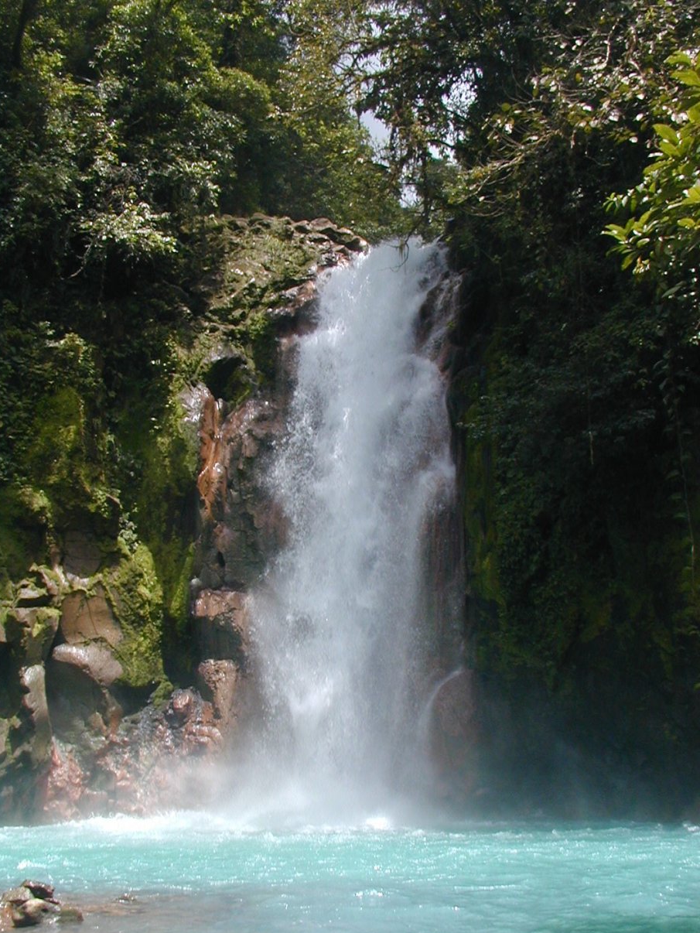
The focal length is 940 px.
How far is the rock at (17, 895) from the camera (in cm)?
663.7
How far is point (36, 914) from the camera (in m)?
6.453
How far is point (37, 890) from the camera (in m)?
6.781
